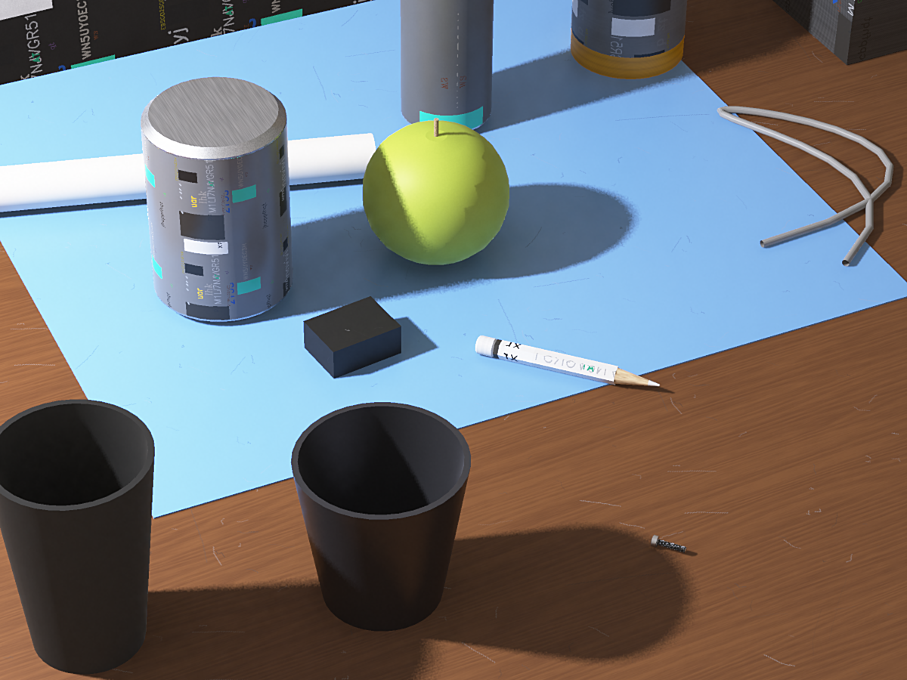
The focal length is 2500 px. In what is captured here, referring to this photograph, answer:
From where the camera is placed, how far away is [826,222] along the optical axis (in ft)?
4.524

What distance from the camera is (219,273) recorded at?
4.211 feet

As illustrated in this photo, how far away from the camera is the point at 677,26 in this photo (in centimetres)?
149.4

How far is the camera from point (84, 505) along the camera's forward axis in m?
1.036

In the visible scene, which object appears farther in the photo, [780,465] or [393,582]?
[780,465]

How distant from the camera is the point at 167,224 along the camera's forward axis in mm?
1275

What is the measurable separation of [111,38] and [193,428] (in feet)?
2.402

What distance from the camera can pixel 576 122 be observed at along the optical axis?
1.463 metres

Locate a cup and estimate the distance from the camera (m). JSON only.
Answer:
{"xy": [84, 544], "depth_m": 1.050}

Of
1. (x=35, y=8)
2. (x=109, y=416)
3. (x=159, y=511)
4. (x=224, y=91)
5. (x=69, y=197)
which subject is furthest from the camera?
(x=35, y=8)

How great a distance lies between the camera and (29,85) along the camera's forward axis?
1.489 m

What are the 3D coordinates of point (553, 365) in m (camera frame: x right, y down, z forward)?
(0.051, 0.013, 1.274)

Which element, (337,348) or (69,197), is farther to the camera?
(69,197)

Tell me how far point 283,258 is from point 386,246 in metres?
0.063

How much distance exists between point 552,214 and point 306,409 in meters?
0.214

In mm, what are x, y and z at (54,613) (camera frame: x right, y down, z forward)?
(-173, 118, 1081)

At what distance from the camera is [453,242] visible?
1315 mm

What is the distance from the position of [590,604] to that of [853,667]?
12.2cm
